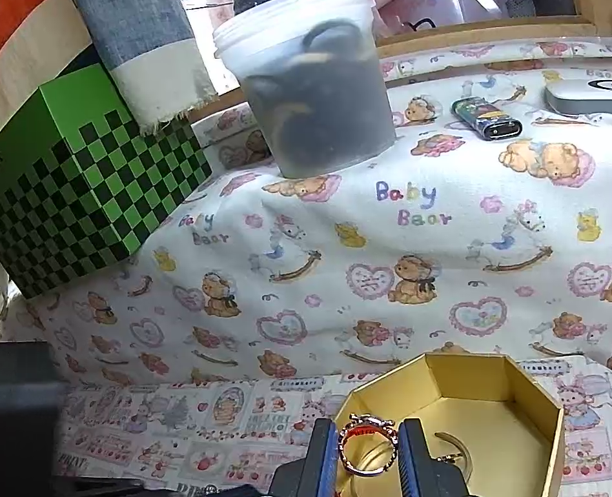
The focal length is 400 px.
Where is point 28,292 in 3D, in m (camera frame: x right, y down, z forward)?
(-0.264, 0.025, 0.305)

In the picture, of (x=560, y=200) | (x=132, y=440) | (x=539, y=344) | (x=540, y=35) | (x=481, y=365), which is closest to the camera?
(x=560, y=200)

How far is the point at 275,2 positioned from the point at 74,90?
13.7 centimetres

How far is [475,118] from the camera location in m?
0.205

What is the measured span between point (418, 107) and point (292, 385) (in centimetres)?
22.5

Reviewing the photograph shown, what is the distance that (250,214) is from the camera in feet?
0.760

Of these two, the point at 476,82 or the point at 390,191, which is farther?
the point at 476,82

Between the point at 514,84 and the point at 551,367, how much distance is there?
201 mm

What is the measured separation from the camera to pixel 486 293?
0.707ft

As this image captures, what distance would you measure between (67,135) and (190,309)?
0.156 m

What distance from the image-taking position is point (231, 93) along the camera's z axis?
0.353 m

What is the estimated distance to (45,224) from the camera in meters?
0.247

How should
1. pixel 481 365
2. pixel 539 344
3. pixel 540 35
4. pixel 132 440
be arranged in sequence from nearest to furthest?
pixel 481 365 → pixel 539 344 → pixel 540 35 → pixel 132 440

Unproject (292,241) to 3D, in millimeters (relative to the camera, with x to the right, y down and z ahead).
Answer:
(-8, -4, 236)

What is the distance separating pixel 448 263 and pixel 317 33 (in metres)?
0.144

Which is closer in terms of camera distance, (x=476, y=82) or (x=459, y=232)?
(x=459, y=232)

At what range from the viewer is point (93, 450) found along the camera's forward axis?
11.66 inches

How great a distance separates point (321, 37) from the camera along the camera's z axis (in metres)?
0.185

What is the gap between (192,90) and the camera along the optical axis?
0.869 ft

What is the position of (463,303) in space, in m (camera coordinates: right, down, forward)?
(0.095, 0.032, 0.225)

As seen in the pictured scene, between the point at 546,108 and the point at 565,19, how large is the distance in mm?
142

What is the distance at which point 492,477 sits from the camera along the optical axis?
0.156 m
